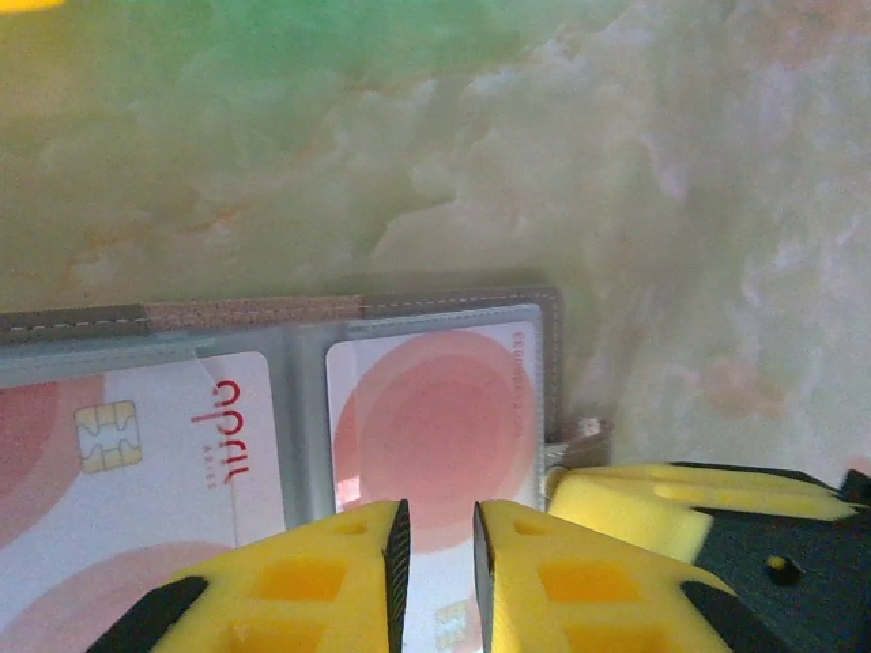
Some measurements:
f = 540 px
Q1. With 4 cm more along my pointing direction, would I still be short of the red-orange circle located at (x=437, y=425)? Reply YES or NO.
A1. NO

